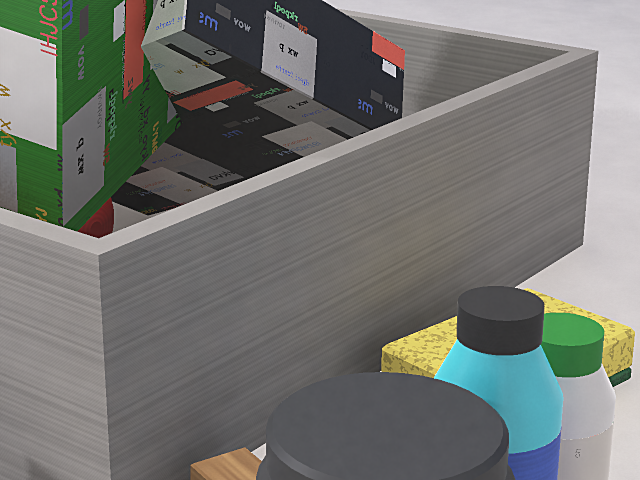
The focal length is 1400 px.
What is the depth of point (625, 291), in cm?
78.2
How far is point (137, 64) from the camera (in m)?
0.661
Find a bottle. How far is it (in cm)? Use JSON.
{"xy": [510, 373], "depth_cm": 47.7}
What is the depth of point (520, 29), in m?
1.397
